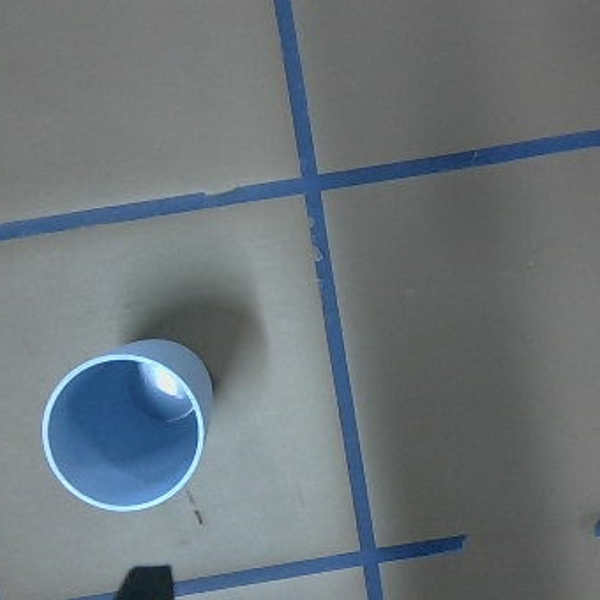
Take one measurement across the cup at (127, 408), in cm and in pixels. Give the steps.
True span ≈ 8.9 cm
Opposite edges: (127, 345), (127, 510)
Apparent span = 510 - 345 = 165 px
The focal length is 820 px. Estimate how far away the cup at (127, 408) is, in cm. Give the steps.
Depth = focal length × true span / apparent span = 820 × 8.9 / 165 = 44.2 cm
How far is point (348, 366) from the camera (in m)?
0.51
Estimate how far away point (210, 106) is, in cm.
48.5
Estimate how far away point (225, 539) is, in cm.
51.9
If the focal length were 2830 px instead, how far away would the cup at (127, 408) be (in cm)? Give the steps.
Depth = focal length × true span / apparent span = 2830 × 8.9 / 165 = 152.6 cm
